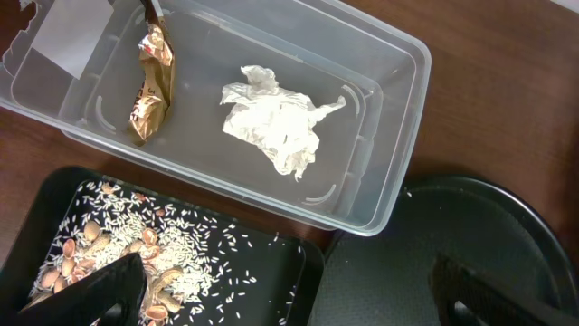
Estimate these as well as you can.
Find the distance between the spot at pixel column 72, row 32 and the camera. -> Approximately 0.260 m
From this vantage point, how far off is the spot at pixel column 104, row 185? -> Approximately 0.304 m
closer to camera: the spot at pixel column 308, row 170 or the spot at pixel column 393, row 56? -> The spot at pixel column 393, row 56
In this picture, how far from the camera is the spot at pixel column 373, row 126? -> Approximately 0.353 m
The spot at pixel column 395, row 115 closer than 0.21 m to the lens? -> No
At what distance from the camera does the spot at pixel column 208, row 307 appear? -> Approximately 0.307 m
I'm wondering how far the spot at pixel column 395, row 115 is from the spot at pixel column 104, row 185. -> Approximately 0.309 m
